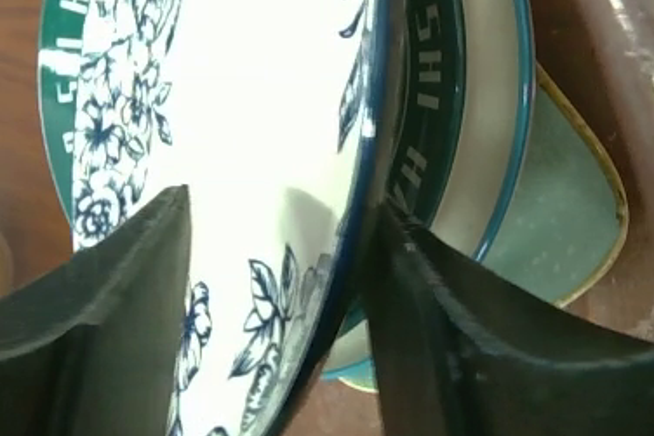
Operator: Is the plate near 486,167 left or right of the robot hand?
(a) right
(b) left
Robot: (a)
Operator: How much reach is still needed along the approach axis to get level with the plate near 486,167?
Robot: 11 millimetres
